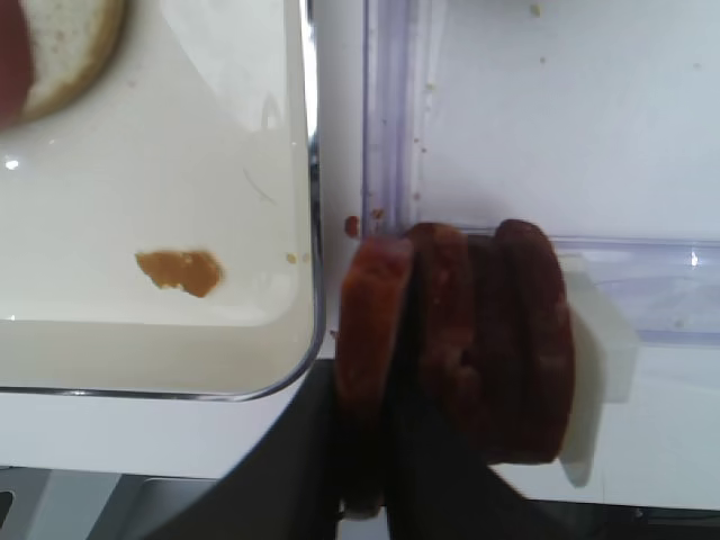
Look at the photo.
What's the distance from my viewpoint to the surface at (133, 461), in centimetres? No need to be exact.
21 cm

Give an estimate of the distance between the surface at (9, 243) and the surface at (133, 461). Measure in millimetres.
95 mm

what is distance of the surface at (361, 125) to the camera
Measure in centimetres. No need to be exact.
15 cm

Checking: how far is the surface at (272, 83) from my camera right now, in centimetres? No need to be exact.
15 cm

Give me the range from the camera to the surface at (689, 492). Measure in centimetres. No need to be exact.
20 cm

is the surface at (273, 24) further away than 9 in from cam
no

